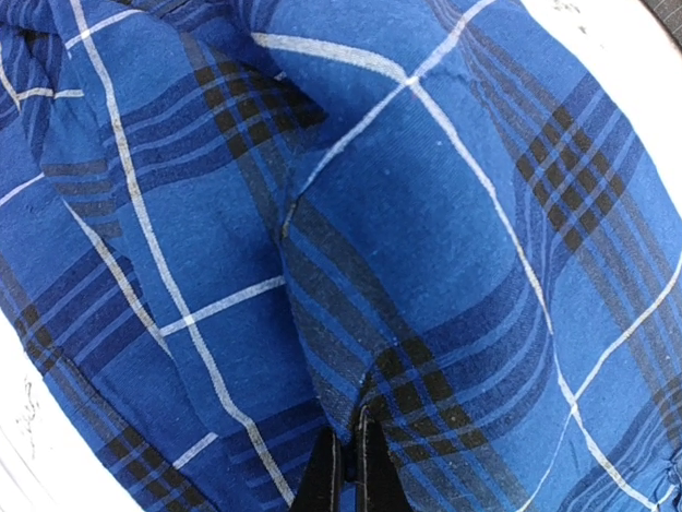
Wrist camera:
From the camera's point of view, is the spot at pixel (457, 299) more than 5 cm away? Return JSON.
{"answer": true}
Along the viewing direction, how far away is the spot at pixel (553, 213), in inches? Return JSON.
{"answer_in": 4.3}
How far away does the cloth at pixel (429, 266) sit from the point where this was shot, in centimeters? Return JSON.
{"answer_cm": 9.8}
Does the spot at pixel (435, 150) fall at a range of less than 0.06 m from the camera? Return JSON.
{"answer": false}
